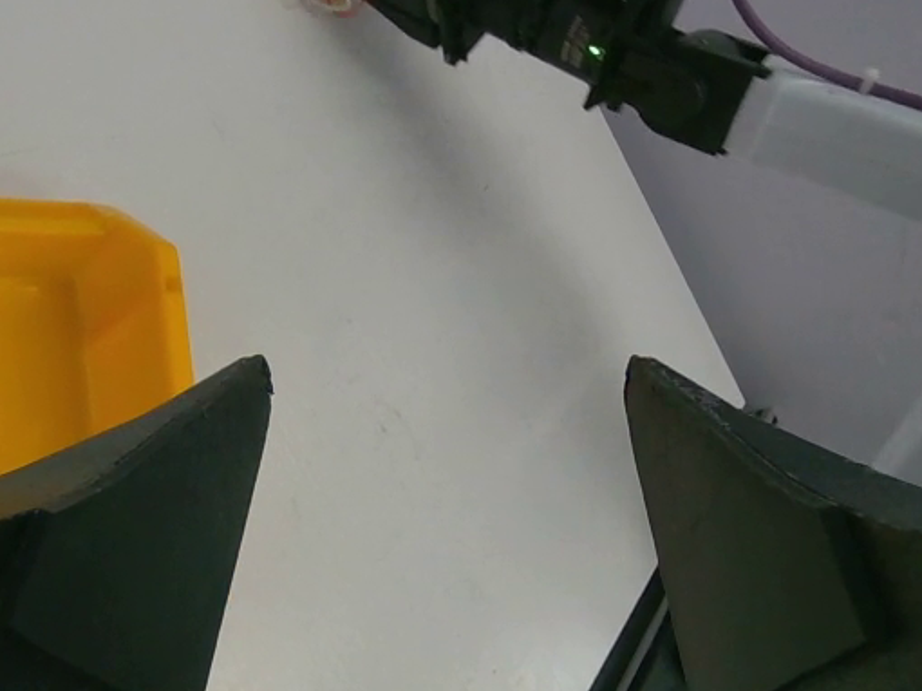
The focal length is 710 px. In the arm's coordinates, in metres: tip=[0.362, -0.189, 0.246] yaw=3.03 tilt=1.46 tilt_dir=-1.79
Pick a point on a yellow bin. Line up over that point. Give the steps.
Yellow bin: pixel (28, 322)
Spot straight below the gripper: (57, 530)
Error right in the image ≈ -0.035 m
Error up in the image ≈ 0.082 m
Image right, in the arm's axes = (cos(yaw), sin(yaw)) = (cos(3.03), sin(3.03)) = (-0.994, 0.111)
Image up, in the arm's axes = (-sin(yaw), cos(yaw)) = (-0.111, -0.994)
Move = error right × image right + error up × image up = -0.035 × (-0.994, 0.111) + 0.082 × (-0.111, -0.994) = (0.026, -0.085) m
Target = tip + move = (0.362, -0.189) + (0.026, -0.085) = (0.388, -0.274) m
Distance to move = √(0.026² + (-0.085)²) = 0.089 m
Lined up to begin with (within 0.02 m)? 0.089 ≥ 0.02, so no
